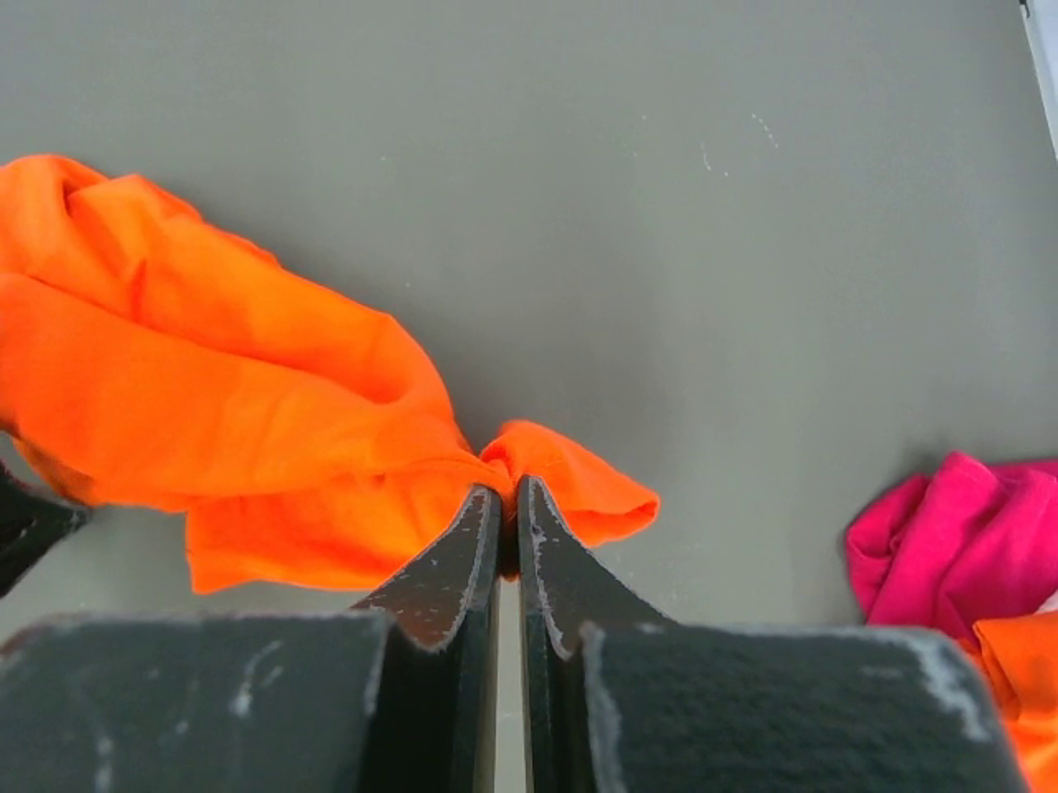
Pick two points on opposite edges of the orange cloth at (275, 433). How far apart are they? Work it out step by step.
True span ≈ 17.9 cm
Edges: (193, 582), (350, 301)
Span in pixels = sqrt((350 - 193)^2 + (582 - 301)^2) = 322 px
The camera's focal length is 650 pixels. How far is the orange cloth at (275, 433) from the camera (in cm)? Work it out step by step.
Distance = focal length * true span / span in pixels = 650 * 17.9 / 322 = 36.1 cm
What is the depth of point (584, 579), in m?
0.09
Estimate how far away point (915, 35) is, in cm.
46.1
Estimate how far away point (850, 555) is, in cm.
39.5
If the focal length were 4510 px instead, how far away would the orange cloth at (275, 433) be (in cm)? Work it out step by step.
Distance = focal length * true span / span in pixels = 4510 * 17.9 / 322 = 250.7 cm
